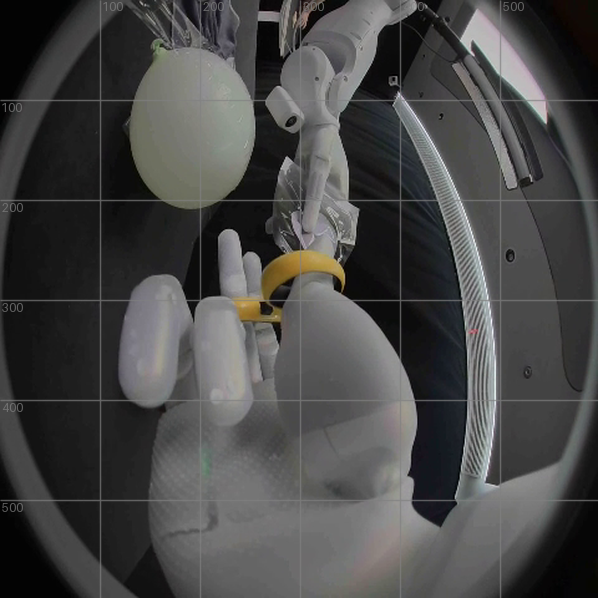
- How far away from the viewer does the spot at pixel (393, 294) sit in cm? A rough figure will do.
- about 83 centimeters
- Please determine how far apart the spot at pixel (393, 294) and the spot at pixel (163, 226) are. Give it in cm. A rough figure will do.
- about 99 centimeters
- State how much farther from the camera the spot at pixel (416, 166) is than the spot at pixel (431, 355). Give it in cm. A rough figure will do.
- about 40 centimeters
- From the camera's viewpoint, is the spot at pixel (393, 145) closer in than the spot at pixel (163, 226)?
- no
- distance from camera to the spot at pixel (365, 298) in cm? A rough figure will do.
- about 80 centimeters
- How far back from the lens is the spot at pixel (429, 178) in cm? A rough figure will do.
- about 117 centimeters
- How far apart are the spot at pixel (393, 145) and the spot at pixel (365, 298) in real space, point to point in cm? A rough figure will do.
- about 141 centimeters
